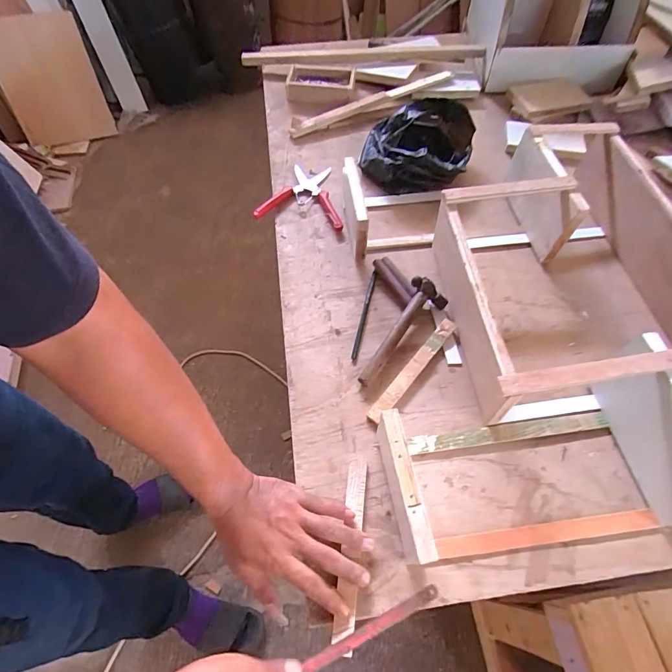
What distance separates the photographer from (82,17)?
1603 millimetres

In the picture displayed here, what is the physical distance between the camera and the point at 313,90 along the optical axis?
2.593 feet

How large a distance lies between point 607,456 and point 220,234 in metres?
1.582

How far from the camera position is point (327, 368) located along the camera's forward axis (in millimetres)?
550

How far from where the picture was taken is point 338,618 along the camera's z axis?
1.313 ft

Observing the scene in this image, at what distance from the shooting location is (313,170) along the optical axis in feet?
2.417

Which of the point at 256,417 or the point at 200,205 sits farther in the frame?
the point at 200,205

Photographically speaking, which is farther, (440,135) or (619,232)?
(440,135)

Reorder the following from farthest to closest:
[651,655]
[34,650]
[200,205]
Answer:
[200,205]
[34,650]
[651,655]

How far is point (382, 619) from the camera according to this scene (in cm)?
38.9

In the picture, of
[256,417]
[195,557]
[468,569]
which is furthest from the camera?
[256,417]

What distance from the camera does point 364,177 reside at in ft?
2.314

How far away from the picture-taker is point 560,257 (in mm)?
631

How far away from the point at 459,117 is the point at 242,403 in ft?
3.177

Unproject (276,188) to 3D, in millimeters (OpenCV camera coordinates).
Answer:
(-108, -266, 711)

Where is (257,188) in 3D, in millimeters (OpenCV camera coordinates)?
(-346, -650, 1735)

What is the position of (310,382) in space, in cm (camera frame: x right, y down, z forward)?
(-3.5, 6.3, 54.0)

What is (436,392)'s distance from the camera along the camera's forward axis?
0.530 meters

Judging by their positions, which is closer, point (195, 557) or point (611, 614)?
point (611, 614)

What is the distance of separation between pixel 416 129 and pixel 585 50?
357 millimetres

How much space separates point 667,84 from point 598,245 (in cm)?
36.6

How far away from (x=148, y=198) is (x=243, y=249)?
1.732 ft

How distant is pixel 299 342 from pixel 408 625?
0.840m
